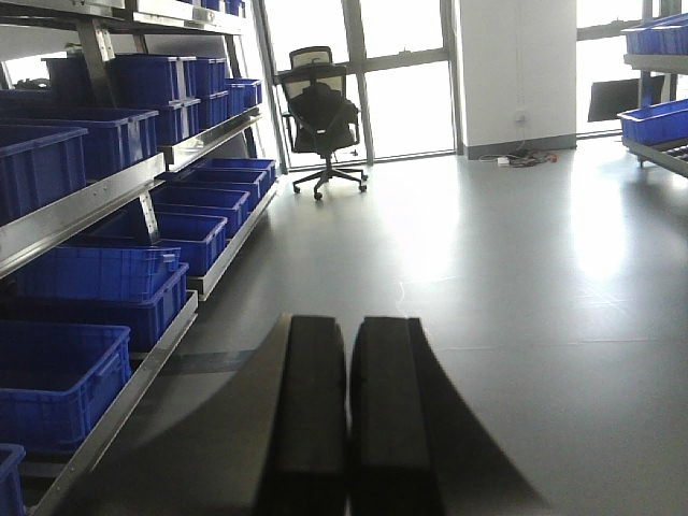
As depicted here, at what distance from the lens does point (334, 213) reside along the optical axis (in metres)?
3.610

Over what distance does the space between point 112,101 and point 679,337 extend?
206.8 cm

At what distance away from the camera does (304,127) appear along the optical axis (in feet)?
12.825

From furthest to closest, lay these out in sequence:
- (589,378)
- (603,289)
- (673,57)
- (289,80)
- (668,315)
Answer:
(289,80) → (673,57) → (603,289) → (668,315) → (589,378)

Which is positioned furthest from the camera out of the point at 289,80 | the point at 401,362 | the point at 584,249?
the point at 289,80

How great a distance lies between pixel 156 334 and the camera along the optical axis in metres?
1.681

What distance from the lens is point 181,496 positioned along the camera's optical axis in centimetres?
6.4

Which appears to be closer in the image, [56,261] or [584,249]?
[56,261]

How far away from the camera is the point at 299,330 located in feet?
0.363

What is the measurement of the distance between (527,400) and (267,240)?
6.643 feet

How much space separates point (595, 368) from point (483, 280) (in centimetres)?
73.1

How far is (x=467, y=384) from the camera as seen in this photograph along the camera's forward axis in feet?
5.425

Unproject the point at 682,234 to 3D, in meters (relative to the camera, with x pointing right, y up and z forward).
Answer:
(1.637, -0.001, 2.498)

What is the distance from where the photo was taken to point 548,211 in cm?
307.1

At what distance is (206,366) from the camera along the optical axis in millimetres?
1957

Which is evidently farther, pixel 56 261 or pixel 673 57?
pixel 673 57

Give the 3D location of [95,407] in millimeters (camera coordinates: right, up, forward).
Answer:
(-583, -428, 1317)

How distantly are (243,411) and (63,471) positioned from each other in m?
1.324

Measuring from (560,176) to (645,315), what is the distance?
2.002 metres

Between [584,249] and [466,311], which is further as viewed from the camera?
[584,249]

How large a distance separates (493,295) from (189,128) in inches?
56.66

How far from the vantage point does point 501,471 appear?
73 mm

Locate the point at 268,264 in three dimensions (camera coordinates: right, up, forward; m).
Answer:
(-0.344, -0.164, 2.859)
